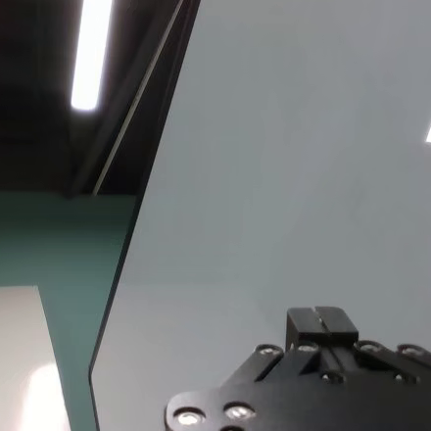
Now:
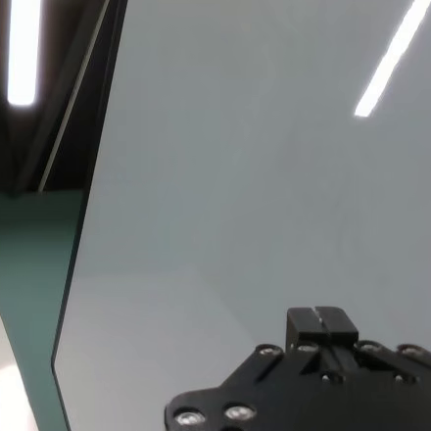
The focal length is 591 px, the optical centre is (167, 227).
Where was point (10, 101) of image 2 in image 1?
[73, 104]
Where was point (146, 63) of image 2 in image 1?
[211, 76]
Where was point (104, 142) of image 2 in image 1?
[160, 154]
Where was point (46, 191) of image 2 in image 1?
[100, 194]
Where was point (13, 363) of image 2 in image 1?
[52, 364]
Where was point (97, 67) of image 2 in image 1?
[161, 75]
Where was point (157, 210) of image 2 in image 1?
[209, 229]
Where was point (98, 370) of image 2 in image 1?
[135, 386]
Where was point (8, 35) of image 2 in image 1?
[76, 39]
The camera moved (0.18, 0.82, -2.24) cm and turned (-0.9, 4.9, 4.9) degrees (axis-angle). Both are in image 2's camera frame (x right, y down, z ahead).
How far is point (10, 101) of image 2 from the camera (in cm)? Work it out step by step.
In image 1: (73, 104)
Lens distortion: small
With the camera's turn undone = (73, 104) rotated by (0.9, -4.9, -4.9) degrees = (9, 103)
Disparity in y = 103 - 101 = 2 px, too small to triangulate
Depth by eye ≈ 188.4 cm
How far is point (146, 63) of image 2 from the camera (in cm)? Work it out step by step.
In image 1: (211, 76)
Lens distortion: small
With the camera's turn undone = (211, 76) rotated by (0.9, -4.9, -4.9) degrees = (147, 65)
Disparity in y = 65 - 63 = 2 px, too small to triangulate
Depth by eye ≈ 54.1 cm
